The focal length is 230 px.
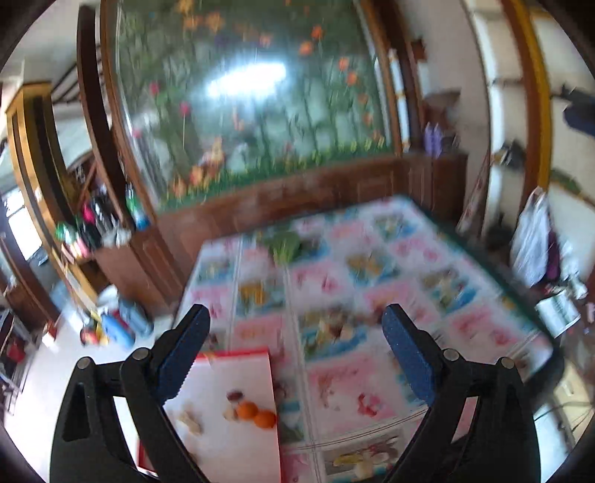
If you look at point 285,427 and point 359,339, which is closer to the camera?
point 285,427

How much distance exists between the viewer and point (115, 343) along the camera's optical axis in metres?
1.362

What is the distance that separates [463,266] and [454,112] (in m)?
1.508

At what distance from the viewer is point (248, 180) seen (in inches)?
54.11

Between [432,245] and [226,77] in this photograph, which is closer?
[432,245]

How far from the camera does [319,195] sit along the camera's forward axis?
1.411 m

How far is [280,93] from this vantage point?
3.768 feet

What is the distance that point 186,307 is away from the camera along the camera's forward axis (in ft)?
1.877

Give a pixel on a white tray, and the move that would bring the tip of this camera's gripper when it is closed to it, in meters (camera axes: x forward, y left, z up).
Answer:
(231,427), offset (0.142, 0.103, -0.262)

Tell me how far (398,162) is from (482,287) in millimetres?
1199

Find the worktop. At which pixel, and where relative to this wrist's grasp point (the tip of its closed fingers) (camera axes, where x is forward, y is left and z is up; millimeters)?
(372, 282), offset (379, -182, -54)

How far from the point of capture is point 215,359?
38.3 cm

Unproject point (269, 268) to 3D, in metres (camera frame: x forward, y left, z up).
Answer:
(0.646, 0.073, -0.067)

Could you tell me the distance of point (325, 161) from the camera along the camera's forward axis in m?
1.401

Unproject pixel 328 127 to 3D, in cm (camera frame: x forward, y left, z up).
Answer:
(130.3, -21.1, 74.1)

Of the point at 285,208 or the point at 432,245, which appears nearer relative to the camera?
the point at 432,245

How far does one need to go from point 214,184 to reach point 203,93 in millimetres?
593

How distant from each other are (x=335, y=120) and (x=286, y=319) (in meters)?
1.278

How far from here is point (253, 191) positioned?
1.338 metres
